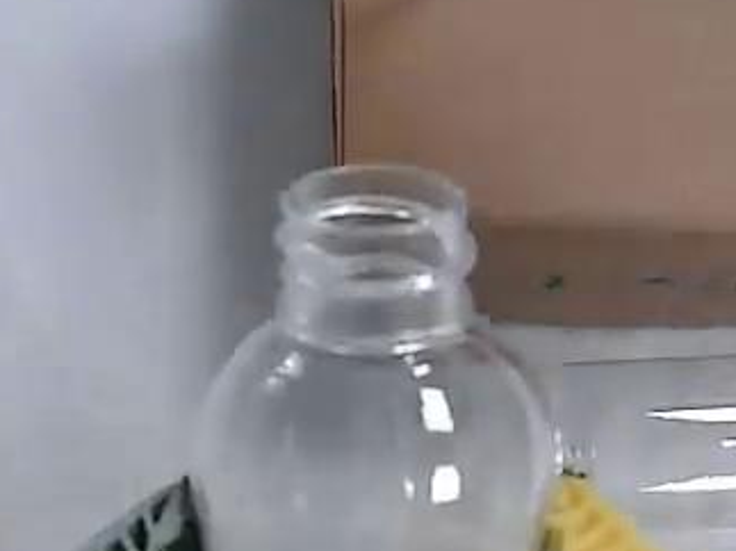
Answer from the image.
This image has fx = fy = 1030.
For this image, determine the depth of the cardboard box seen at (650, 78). about 12.6 in
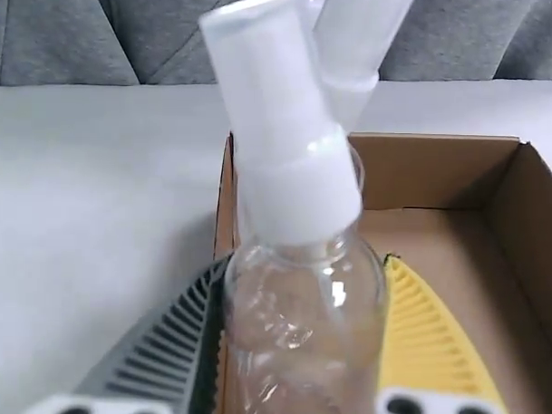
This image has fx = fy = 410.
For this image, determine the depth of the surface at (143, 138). about 12.6 in
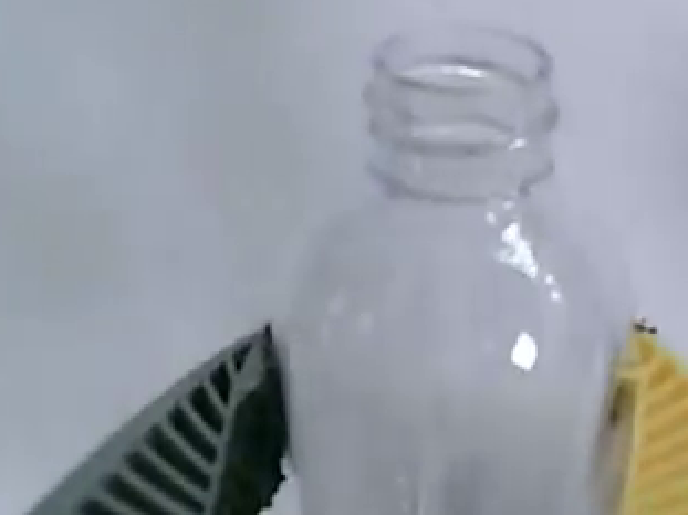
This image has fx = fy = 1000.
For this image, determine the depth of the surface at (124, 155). about 10.8 in
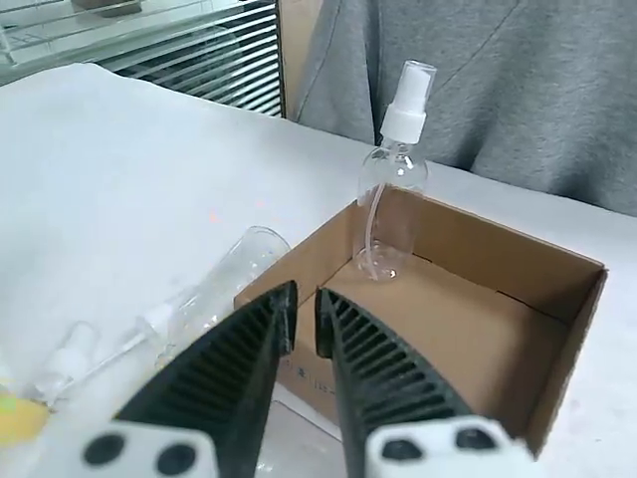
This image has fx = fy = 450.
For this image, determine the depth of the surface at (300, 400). about 10.3 in
